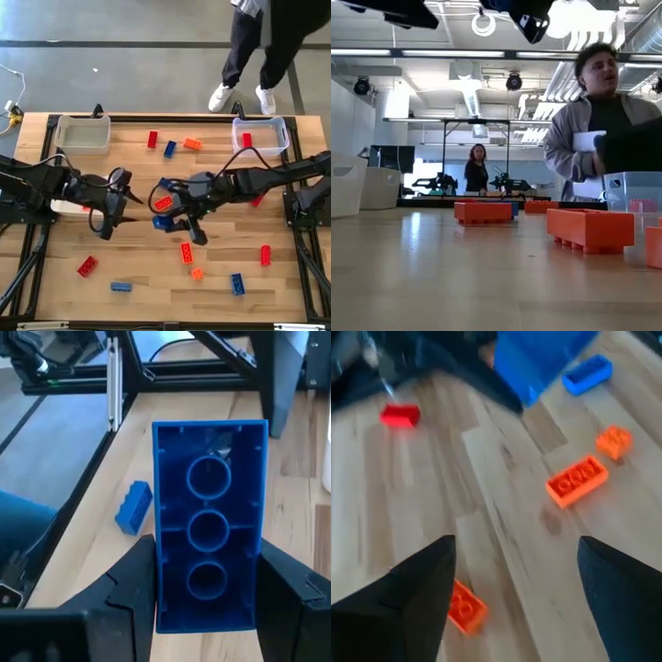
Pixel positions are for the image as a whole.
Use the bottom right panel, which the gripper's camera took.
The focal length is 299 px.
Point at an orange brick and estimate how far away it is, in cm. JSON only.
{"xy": [465, 606], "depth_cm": 29.8}
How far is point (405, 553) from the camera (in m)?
0.374
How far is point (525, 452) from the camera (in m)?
0.409
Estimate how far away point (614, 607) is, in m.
0.082
